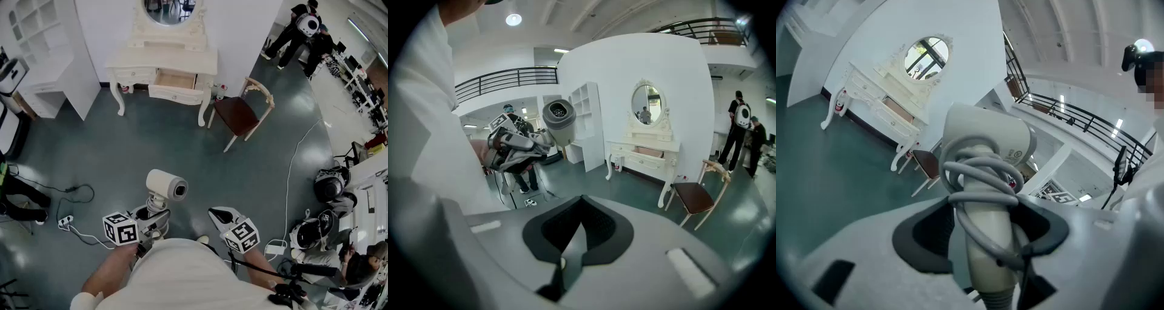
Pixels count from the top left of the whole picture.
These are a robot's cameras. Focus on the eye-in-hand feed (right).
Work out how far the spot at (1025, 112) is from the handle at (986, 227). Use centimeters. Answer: ~358.0 centimeters
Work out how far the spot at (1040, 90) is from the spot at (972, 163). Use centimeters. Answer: ~465.3 centimeters
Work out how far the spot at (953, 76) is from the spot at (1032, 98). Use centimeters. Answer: ~328.2 centimeters
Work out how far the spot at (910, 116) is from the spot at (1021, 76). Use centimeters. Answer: ~391.7 centimeters
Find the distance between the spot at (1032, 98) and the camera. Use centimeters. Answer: ~307.5 centimeters
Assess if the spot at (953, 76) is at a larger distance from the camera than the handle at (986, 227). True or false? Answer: true
